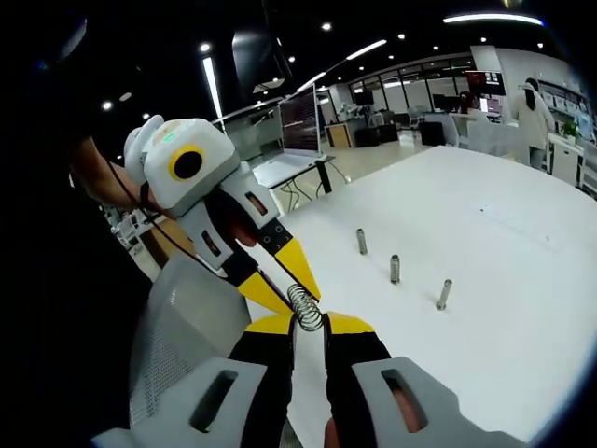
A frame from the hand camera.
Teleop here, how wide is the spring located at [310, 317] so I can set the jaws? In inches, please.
The spring located at [310, 317]: about 0.7 in.

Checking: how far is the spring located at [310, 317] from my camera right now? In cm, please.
I'd say 11.9 cm.

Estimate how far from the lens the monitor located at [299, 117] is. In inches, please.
Approximately 24.5 in.

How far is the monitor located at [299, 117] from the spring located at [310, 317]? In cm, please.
I'd say 67.6 cm.

